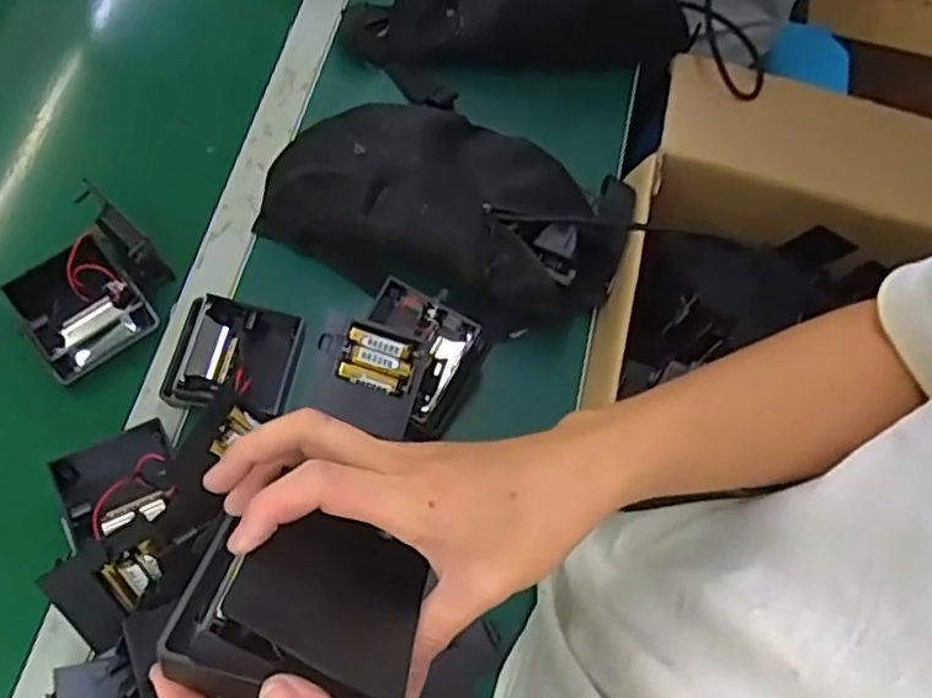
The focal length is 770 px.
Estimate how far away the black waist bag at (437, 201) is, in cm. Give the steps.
Edges: (281, 152), (612, 280)
True size ≈ 29.5 cm
Size in the image = √((612 − 281)² + (280 − 152)²) = 355 px
Depth = focal length × true size / size in the image = 770 × 29.5 / 355 = 64.0 cm
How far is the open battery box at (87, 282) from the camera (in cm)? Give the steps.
Edges: (144, 233), (33, 344)
True size ≈ 12.4 cm
Size in the image = √((144 − 33)² + (344 − 233)²) = 157 px
Depth = focal length × true size / size in the image = 770 × 12.4 / 157 = 60.8 cm
